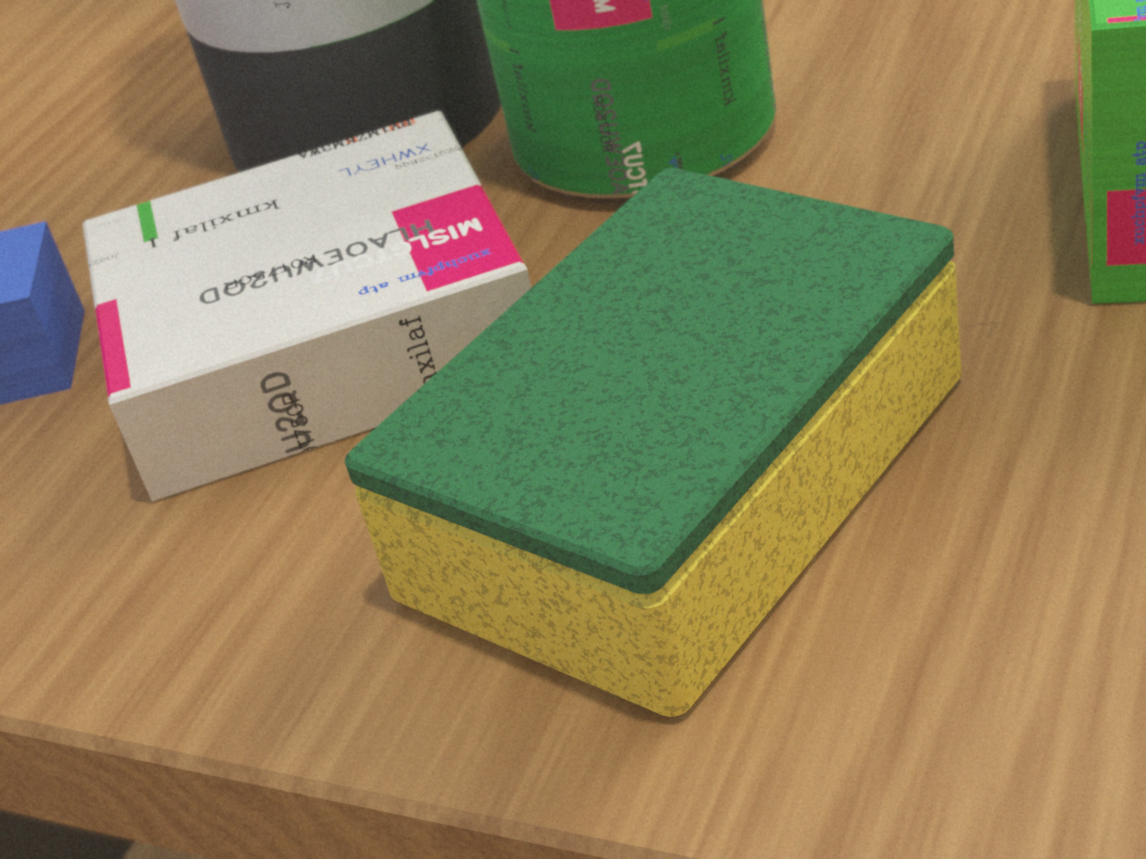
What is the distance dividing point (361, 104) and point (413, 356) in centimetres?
10.1

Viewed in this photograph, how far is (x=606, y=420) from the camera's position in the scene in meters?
0.296

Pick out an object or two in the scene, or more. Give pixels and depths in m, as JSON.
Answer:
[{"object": "box", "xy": [293, 300], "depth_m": 0.359}]

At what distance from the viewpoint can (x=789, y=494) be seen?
295 millimetres

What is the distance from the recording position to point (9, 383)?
1.296ft

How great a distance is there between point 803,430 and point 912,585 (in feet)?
0.111

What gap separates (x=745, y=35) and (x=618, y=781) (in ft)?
0.628

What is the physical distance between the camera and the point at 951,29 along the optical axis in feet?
1.487

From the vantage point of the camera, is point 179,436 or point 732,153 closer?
point 179,436

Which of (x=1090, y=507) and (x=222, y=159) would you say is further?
(x=222, y=159)

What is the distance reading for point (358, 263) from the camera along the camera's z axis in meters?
0.365

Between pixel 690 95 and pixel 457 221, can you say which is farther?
pixel 690 95

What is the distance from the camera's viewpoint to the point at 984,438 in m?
0.328

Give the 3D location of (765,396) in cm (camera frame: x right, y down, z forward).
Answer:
(3.2, -0.5, 29.3)

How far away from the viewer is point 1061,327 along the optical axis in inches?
13.76

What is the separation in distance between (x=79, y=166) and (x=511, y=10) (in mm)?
155

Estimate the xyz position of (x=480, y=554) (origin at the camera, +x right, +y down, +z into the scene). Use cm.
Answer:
(-1.5, 2.1, 29.1)

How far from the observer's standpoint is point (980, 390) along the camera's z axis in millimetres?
339
